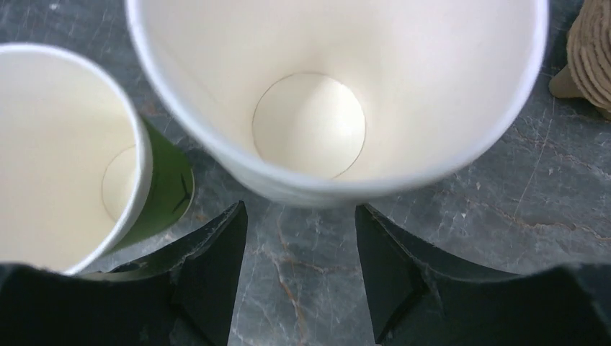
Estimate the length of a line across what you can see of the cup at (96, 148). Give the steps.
Physical size ≈ 6.8 cm
Edge pixels: (96, 65), (96, 257)
Size in the image = 257 - 65 = 192 px
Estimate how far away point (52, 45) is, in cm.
22.5
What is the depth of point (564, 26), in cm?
24.6
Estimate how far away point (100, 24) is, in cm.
22.9
